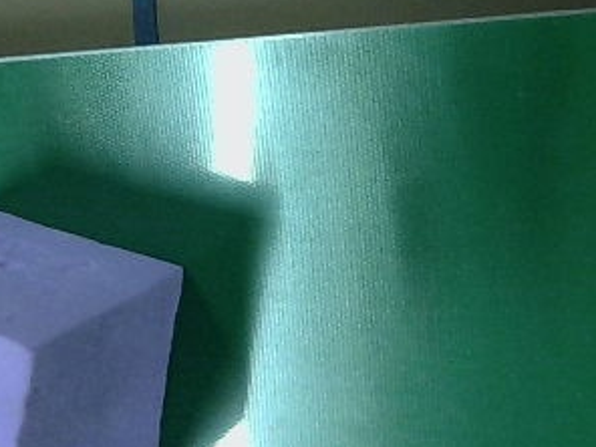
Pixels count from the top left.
From the camera's viewpoint, the closer of the surface at x=65, y=232 and the surface at x=590, y=25 is the surface at x=590, y=25.
